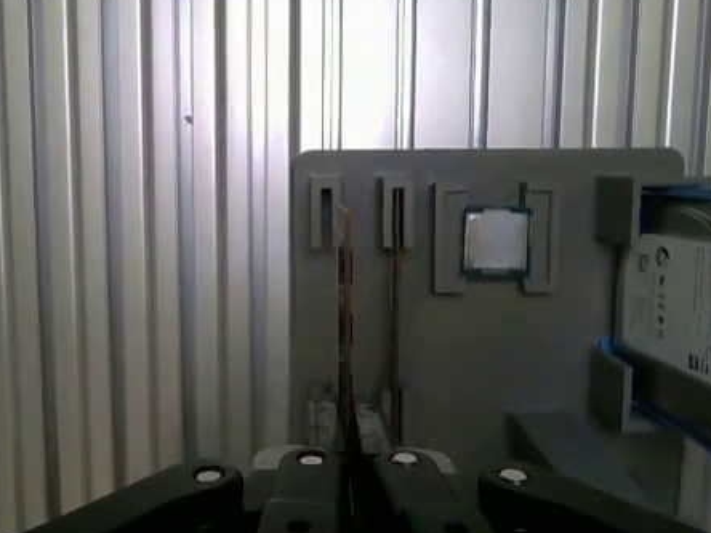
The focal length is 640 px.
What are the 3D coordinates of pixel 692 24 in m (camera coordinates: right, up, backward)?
(0.177, 0.128, -0.343)

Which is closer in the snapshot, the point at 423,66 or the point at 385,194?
the point at 385,194

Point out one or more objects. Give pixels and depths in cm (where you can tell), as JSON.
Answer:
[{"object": "grey fixture plate", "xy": [489, 362], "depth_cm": 35.3}, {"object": "ram", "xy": [345, 314]}]

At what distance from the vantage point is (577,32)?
0.339 meters

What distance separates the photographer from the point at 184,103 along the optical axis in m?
0.330

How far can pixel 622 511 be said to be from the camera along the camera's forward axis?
0.326 feet

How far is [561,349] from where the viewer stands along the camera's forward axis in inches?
13.98

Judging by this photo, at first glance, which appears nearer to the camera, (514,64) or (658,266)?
(658,266)

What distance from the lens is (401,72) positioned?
33.5 cm

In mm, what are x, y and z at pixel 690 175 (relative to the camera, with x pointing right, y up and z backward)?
(180, 50, -354)

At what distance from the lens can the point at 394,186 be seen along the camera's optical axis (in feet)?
1.031

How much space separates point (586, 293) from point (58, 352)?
29.1 cm

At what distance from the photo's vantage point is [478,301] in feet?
1.140

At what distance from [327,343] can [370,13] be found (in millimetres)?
177

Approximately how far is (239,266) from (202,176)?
5.3 centimetres

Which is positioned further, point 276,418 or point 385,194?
point 276,418

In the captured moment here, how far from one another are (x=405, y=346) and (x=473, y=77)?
0.486ft

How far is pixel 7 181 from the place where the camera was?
12.89 inches
